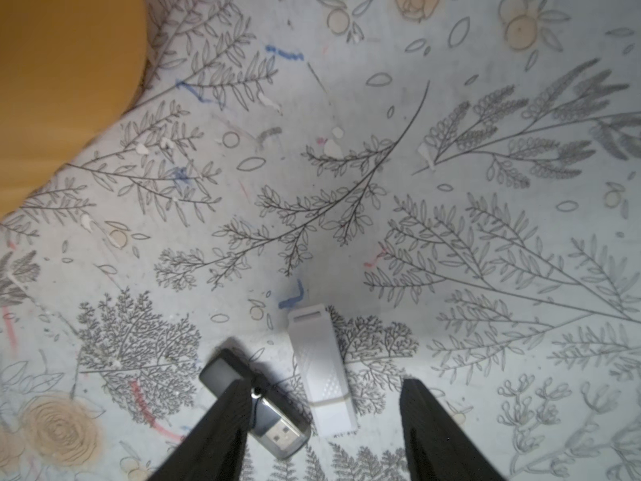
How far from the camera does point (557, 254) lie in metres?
0.11

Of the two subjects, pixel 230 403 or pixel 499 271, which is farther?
pixel 499 271

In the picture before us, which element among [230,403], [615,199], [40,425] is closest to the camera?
[230,403]

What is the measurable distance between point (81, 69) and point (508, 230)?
0.15 meters

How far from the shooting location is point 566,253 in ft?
0.35

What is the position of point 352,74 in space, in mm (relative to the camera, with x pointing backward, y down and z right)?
(-98, -56, 12)

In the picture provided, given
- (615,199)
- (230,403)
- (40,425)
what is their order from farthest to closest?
(40,425) → (615,199) → (230,403)

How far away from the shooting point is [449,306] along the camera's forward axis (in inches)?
4.41

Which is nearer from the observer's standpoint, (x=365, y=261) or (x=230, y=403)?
(x=230, y=403)

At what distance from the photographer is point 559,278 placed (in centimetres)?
10.7

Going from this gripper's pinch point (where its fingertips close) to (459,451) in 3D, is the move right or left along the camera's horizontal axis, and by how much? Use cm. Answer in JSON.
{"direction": "right", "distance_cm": 3.0}

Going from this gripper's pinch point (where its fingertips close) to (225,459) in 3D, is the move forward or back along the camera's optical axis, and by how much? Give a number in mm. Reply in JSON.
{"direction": "back", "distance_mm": 18}

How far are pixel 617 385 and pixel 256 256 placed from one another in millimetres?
164

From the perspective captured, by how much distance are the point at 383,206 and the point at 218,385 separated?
0.10 metres

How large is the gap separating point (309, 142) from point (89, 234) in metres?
0.10

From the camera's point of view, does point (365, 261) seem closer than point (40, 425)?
Yes

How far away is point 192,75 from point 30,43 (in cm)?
4.8

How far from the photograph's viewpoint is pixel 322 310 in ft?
0.38

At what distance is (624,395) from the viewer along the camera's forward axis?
0.12 metres

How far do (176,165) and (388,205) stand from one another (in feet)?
0.28

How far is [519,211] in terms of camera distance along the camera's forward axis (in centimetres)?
10.3

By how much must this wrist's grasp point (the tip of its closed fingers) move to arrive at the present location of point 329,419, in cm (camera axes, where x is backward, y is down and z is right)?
(-2.1, 2.1, 0.1)

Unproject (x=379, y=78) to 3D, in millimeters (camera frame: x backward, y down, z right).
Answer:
(-98, -55, 22)

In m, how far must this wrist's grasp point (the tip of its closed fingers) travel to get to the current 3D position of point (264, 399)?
0.04

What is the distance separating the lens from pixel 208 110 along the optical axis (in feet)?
0.34

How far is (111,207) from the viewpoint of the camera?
0.11 meters

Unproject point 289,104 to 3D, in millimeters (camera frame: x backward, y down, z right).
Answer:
(-101, -47, -12)
